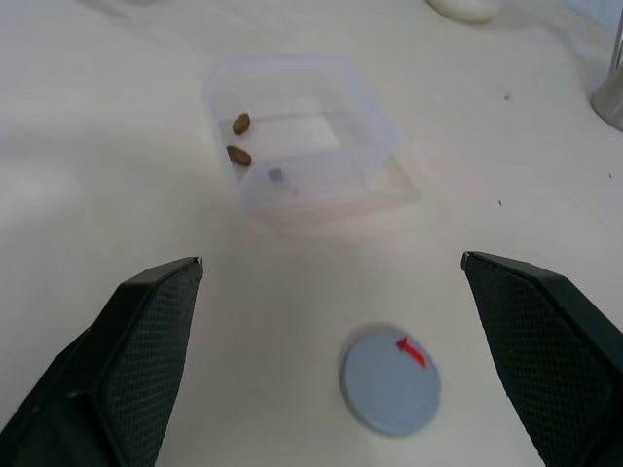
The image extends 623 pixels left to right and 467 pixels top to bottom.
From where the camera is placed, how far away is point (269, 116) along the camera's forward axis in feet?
0.960

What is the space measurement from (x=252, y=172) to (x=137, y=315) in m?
0.196

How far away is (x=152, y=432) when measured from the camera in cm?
7.0

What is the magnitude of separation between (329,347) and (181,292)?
12.3 cm

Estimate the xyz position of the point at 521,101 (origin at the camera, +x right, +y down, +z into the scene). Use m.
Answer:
(0.218, -0.126, 0.378)

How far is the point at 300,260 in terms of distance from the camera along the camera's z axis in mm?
222

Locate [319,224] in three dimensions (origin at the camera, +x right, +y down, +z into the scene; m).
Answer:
(0.011, -0.003, 0.241)

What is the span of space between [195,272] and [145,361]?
34 millimetres

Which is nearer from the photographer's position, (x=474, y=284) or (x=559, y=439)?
(x=559, y=439)

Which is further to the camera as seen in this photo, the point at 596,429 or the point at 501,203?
the point at 501,203

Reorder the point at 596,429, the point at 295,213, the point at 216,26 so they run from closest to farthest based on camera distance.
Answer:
the point at 596,429, the point at 295,213, the point at 216,26

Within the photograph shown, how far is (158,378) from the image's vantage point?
0.236 feet

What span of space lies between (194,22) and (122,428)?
14.57 inches

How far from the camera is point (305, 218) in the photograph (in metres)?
0.242

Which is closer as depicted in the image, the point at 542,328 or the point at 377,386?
the point at 542,328

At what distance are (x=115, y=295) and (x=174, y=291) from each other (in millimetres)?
13

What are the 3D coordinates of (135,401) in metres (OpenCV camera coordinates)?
(-0.028, 0.029, 0.063)

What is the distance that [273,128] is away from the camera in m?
0.285

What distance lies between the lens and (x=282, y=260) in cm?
22.0

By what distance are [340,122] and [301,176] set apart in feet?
0.235

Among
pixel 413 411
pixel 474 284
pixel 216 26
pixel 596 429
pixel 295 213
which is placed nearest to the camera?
pixel 596 429

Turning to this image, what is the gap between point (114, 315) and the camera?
0.067m

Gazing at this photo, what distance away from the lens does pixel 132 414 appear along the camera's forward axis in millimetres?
63
